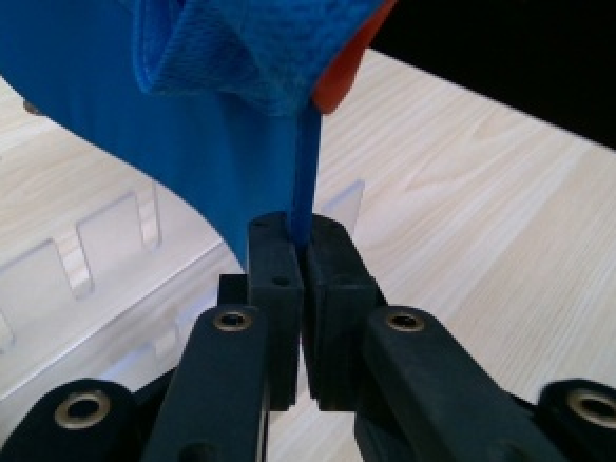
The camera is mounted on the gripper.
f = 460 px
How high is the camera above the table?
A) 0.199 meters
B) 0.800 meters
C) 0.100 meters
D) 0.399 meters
A) 0.199 meters
